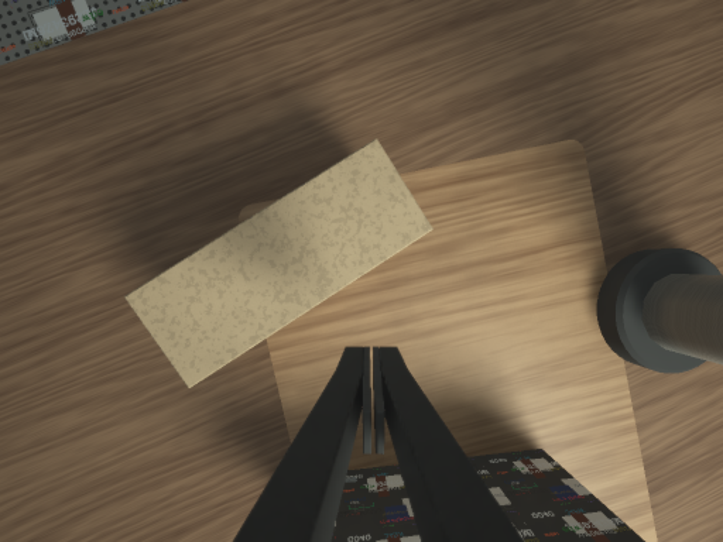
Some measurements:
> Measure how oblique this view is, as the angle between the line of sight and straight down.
5 deg.
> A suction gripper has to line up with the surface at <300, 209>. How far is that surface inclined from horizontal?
0 deg.
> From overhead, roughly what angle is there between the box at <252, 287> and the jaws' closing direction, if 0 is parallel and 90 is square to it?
33 deg.
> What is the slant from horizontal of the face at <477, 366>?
0 deg.
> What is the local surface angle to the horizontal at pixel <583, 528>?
90 deg.
